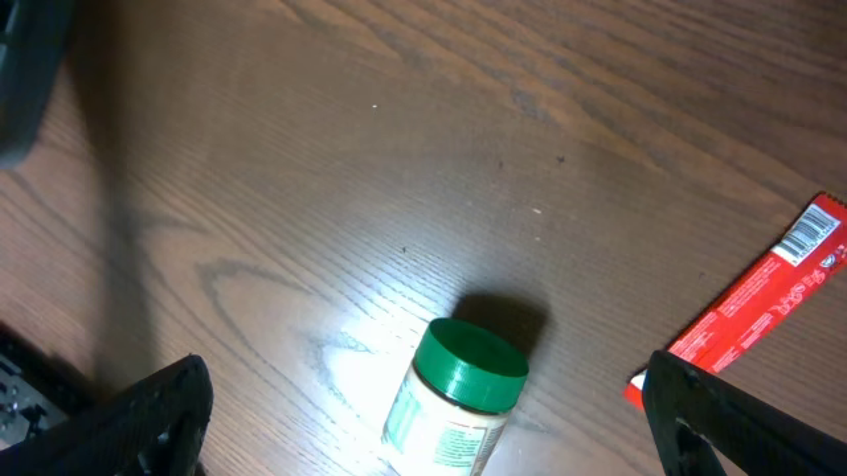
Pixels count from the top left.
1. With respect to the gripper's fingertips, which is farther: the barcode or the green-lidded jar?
the barcode
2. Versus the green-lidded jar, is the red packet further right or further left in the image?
right
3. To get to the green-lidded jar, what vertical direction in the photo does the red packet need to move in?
down
